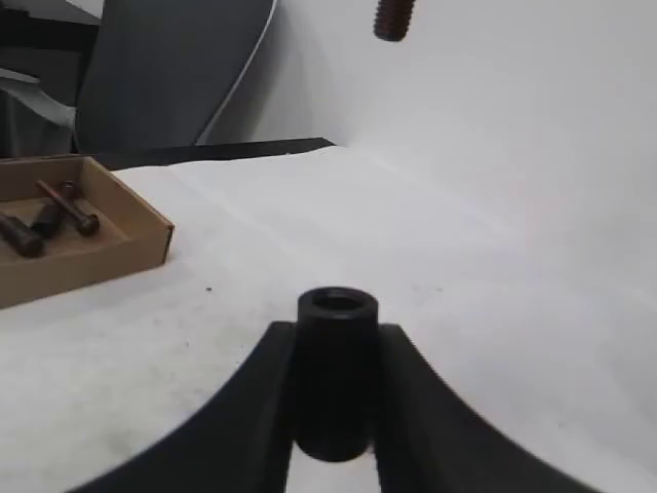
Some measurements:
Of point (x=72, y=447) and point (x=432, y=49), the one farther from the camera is point (x=432, y=49).
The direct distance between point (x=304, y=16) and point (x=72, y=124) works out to 66 cm.
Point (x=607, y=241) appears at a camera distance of 69 cm.
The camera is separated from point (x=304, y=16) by 95 cm.
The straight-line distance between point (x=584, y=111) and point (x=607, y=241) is 18 cm.
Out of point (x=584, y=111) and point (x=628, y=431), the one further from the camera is point (x=584, y=111).
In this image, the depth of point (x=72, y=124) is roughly 123 cm.
